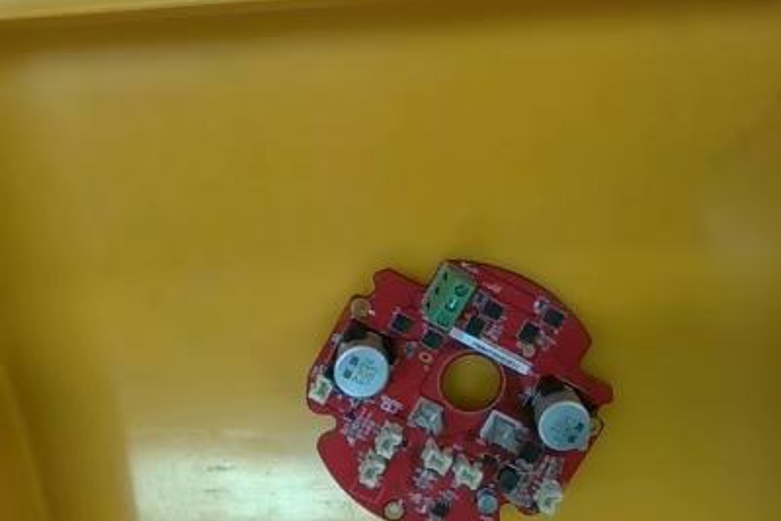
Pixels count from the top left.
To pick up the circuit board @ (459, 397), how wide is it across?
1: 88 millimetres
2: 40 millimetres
1
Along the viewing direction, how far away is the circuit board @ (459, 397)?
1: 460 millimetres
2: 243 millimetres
2
